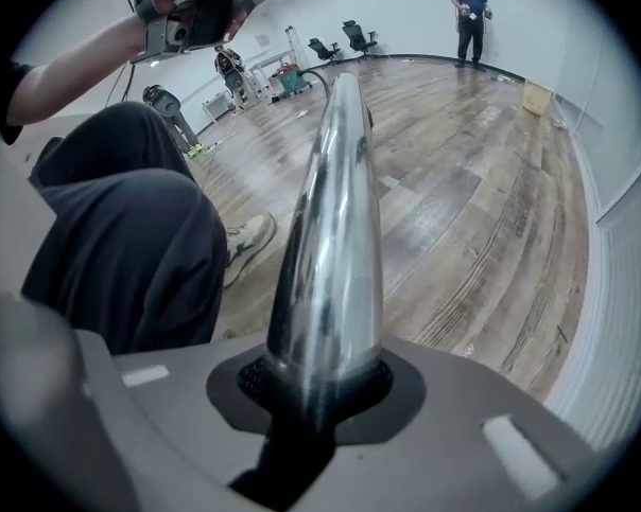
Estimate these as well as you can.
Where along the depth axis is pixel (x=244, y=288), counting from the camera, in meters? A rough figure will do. I'd estimate 0.47 m.
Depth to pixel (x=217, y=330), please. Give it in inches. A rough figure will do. Estimated at 17 in.
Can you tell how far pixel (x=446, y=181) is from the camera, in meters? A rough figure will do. It's roughly 0.40 m from the lens.
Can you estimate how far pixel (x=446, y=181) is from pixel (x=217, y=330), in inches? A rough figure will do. It's about 34 in.
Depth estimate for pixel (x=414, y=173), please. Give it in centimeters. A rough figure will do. 45 cm or so.
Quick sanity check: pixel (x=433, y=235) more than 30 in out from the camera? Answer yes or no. no
